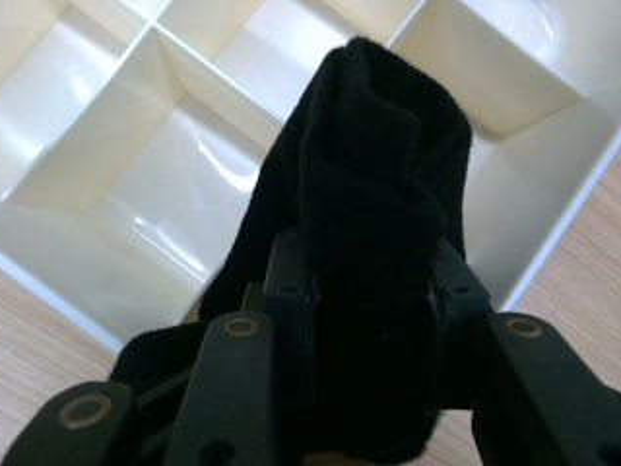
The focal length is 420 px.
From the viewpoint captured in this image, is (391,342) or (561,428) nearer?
(561,428)

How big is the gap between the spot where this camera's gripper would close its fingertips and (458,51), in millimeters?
89

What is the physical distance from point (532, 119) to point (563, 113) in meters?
0.015

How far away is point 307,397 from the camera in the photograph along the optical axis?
78 mm

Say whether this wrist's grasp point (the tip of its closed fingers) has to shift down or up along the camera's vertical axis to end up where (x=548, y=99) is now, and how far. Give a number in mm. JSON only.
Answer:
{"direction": "up", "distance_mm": 51}

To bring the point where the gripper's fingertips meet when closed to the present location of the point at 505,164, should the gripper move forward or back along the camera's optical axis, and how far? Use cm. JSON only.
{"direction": "forward", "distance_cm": 5.1}

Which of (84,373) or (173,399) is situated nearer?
(173,399)

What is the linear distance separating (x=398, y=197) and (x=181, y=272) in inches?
4.45

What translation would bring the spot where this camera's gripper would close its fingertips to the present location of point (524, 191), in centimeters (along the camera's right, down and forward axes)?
(5.6, -1.9, 1.8)

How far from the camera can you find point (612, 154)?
9.5 cm

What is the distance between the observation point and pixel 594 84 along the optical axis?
13.1 centimetres

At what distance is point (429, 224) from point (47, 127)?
158 millimetres

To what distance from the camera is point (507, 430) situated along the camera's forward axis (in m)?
0.061

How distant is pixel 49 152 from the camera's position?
0.389 ft

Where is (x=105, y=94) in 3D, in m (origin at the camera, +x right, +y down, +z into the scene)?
(-0.060, -0.040, 0.124)

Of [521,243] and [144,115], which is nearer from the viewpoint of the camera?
[521,243]

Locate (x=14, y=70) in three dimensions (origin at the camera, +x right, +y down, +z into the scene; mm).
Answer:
(-115, -63, 165)

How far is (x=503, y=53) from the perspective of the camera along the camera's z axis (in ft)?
0.442

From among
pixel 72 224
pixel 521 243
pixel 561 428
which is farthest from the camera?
pixel 72 224

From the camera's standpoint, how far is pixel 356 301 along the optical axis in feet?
0.263

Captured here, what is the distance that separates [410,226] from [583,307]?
140 mm

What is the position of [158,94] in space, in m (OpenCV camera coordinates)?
(-0.053, -0.049, 0.149)

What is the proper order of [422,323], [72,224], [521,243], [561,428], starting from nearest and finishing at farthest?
1. [561,428]
2. [422,323]
3. [521,243]
4. [72,224]

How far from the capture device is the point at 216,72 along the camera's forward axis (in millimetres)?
123

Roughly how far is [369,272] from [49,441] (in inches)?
2.10

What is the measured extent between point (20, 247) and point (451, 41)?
0.472ft

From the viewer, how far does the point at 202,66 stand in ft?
0.415
